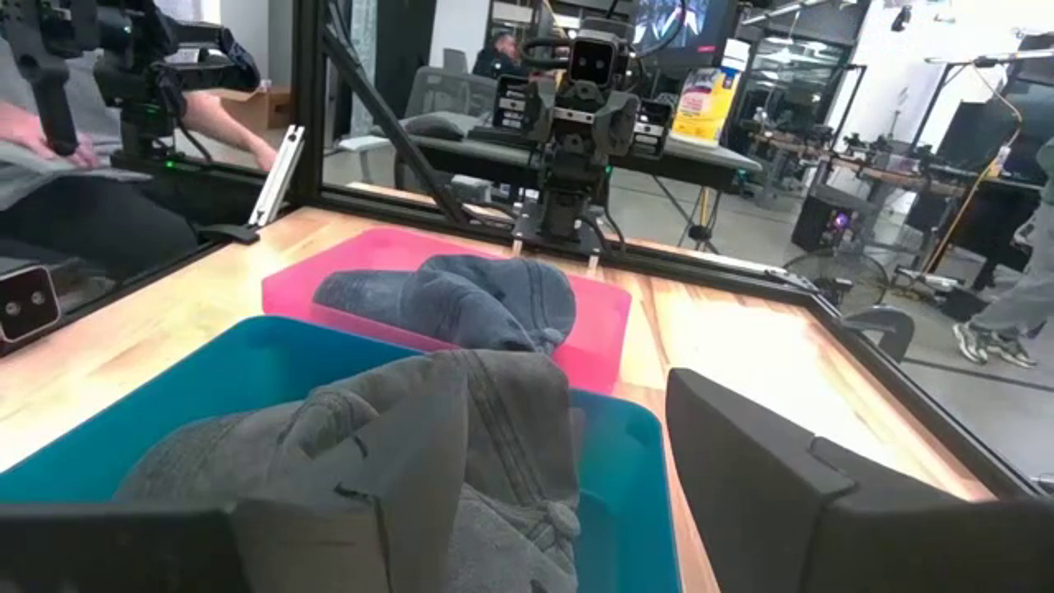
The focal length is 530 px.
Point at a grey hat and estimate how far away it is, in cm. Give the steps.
Pixel: (473, 302)
Opposite edges: (317, 291), (575, 309)
Span in the image = sqrt((575 - 317)**2 + (309 - 291)**2) = 259 px
Physical span ~ 19.0 cm
Depth = focal length * physical span / span in the image = 530 * 19.0 / 259 = 38.9 cm
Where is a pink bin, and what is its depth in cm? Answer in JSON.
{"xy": [397, 249], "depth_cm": 50.5}
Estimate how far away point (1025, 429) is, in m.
2.32
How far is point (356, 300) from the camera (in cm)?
37.4
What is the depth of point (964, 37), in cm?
369.6
